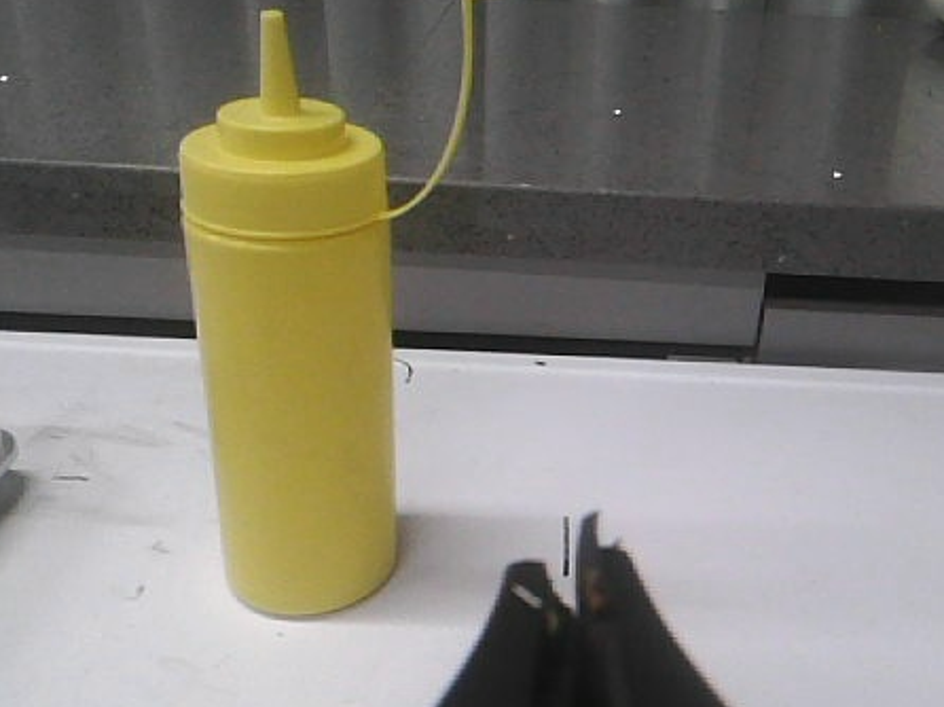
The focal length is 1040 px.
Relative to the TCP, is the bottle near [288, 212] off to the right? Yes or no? No
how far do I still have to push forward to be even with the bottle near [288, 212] 19.8 cm
